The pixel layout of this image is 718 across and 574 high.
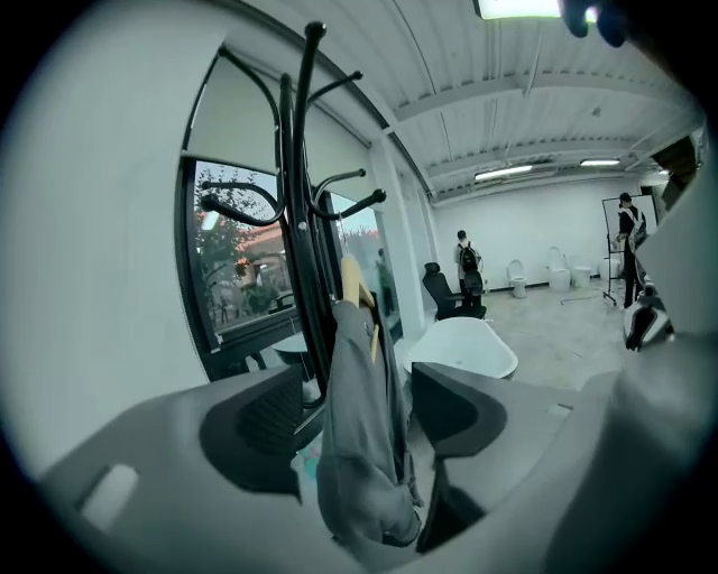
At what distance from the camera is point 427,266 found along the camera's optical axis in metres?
2.182

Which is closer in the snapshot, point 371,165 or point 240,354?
point 240,354

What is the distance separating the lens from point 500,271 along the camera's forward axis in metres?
3.223

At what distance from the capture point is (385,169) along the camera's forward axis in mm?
1454

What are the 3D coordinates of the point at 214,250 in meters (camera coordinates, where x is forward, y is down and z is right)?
(0.472, -0.117, -0.495)

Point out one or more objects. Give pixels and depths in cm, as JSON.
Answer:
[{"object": "black coat rack", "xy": [293, 202], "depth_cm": 20.6}]

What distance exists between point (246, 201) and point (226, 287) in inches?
13.35

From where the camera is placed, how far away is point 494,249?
10.550ft

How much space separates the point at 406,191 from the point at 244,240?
238.4cm

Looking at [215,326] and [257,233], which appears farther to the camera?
[257,233]

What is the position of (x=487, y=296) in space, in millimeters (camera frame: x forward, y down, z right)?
(3331, 278, 2941)

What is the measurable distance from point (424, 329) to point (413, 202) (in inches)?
69.75

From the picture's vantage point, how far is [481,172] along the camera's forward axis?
234.4 cm

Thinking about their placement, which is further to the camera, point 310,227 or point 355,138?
point 355,138

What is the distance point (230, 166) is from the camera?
432 mm

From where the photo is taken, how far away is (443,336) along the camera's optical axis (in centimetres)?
143.7

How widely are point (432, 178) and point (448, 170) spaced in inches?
12.75

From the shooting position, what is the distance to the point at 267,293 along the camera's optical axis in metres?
0.646
